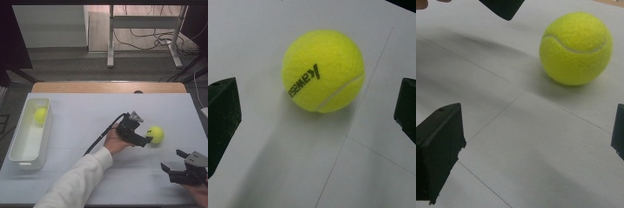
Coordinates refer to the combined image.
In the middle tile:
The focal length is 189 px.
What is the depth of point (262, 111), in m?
0.165
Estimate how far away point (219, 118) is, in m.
0.080
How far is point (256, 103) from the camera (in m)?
0.167
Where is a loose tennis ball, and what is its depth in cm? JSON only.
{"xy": [323, 70], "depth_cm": 12.4}
